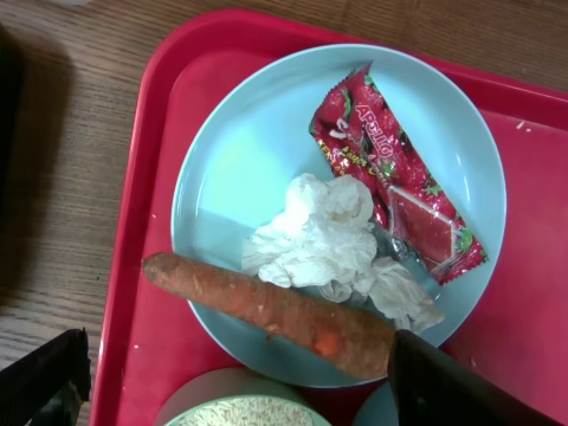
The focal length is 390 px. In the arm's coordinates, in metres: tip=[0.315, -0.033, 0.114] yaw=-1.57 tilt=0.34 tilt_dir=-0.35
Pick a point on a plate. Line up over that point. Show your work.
Plate: pixel (253, 149)
Going straight down, the gripper lands at: (214, 246)
Error right in the picture ≈ 0.021 m
Error up in the picture ≈ 0.053 m
Picture right, in the arm's axes = (cos(yaw), sin(yaw)) = (cos(-1.57), sin(-1.57)) = (0.001, -1.000)
Picture up, in the arm's axes = (-sin(yaw), cos(yaw)) = (1.000, 0.001)
Move = error right × picture right + error up × picture up = 0.021 × (0.001, -1.000) + 0.053 × (1.000, 0.001) = (0.053, -0.021) m
Goal = tip + move = (0.315, -0.033) + (0.053, -0.021) = (0.368, -0.054) m
Distance to move = √(0.053² + (-0.021)²) = 0.057 m
Lined up already (within 0.02 m)? 0.057 ≥ 0.02, so no
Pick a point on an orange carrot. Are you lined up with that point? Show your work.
Orange carrot: pixel (342, 331)
Going straight down, the gripper lands at: (214, 246)
Error right in the picture ≈ 0.063 m
Error up in the picture ≈ -0.037 m
Picture right, in the arm's axes = (cos(yaw), sin(yaw)) = (cos(-1.57), sin(-1.57)) = (0.001, -1.000)
Picture up, in the arm's axes = (-sin(yaw), cos(yaw)) = (1.000, 0.001)
Move = error right × picture right + error up × picture up = 0.063 × (0.001, -1.000) + (-0.037) × (1.000, 0.001) = (-0.037, -0.063) m
Goal = tip + move = (0.315, -0.033) + (-0.037, -0.063) = (0.278, -0.096) m
Distance to move = √((-0.037)² + (-0.063)²) = 0.073 m
Lined up (within 0.02 m)? 0.073 ≥ 0.02, so no
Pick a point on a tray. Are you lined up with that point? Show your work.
Tray: pixel (542, 318)
Going straight down, the gripper lands at: (214, 246)
Error right in the picture ≈ 0.217 m
Error up in the picture ≈ -0.055 m
Picture right, in the arm's axes = (cos(yaw), sin(yaw)) = (cos(-1.57), sin(-1.57)) = (0.001, -1.000)
Picture up, in the arm's axes = (-sin(yaw), cos(yaw)) = (1.000, 0.001)
Move = error right × picture right + error up × picture up = 0.217 × (0.001, -1.000) + (-0.055) × (1.000, 0.001) = (-0.055, -0.217) m
Goal = tip + move = (0.315, -0.033) + (-0.055, -0.217) = (0.260, -0.250) m
Distance to move = √((-0.055)² + (-0.217)²) = 0.224 m
Lined up (within 0.02 m)? 0.224 ≥ 0.02, so no
